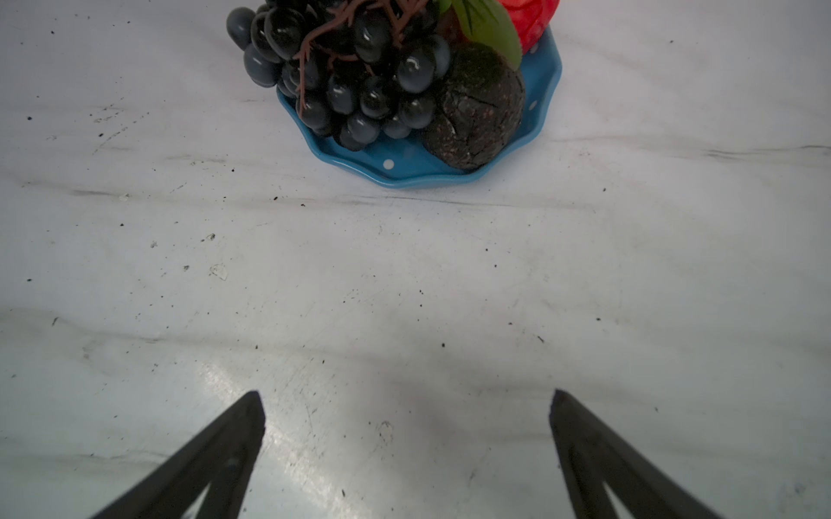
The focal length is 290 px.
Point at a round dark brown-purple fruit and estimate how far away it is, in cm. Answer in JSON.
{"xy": [480, 96], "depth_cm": 14.3}
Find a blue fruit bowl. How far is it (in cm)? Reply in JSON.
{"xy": [396, 163], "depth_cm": 19.4}
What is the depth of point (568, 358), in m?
0.17
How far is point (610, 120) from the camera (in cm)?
21.1
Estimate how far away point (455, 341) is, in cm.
17.1
